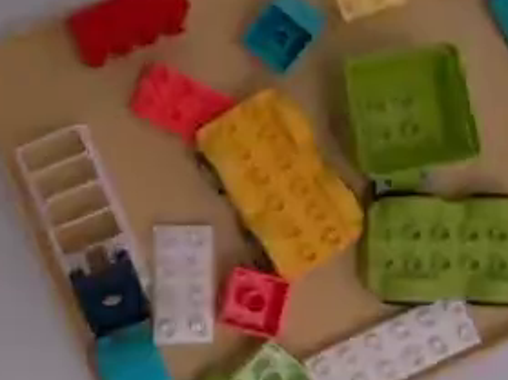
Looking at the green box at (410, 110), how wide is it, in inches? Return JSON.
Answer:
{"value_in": 2.6}
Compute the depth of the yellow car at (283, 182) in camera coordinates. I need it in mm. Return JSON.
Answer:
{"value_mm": 382}
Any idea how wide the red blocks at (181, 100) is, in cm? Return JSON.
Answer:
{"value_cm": 3.3}
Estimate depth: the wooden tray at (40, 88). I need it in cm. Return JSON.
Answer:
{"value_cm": 40.2}
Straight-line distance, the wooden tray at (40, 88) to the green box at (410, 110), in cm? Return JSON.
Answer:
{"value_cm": 20.6}
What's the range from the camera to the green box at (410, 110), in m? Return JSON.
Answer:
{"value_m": 0.390}
